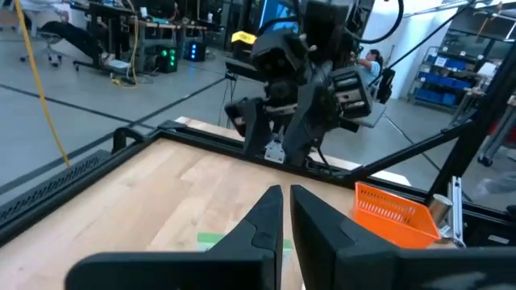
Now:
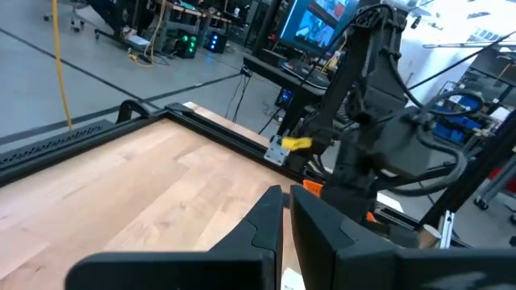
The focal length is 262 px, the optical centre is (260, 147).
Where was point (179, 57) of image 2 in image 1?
[162, 73]
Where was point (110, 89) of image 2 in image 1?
[100, 117]
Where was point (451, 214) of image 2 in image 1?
[457, 179]
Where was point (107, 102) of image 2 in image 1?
[100, 131]
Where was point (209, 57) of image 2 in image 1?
[191, 67]
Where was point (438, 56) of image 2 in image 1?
[416, 24]
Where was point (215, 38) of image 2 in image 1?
[194, 47]
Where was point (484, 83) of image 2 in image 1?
[466, 41]
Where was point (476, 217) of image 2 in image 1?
[482, 175]
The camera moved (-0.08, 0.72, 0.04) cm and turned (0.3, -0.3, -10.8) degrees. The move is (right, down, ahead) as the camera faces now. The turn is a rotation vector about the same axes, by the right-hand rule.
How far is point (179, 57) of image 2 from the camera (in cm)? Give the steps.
In image 1: (162, 73)
Lens distortion: small
Without the rotation = (162, 73) rotated by (-0.3, 0.3, 10.8) degrees = (179, 58)
Parallax in y = 58 - 57 = 1 px, too small to triangulate
Estimated depth ~ 455.9 cm
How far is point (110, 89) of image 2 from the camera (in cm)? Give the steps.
In image 1: (100, 117)
Lens distortion: small
Without the rotation = (100, 117) rotated by (-0.3, 0.3, 10.8) degrees = (110, 89)
Parallax in x = 110 - 110 = 0 px, too small to triangulate
Estimated depth ~ 266.1 cm
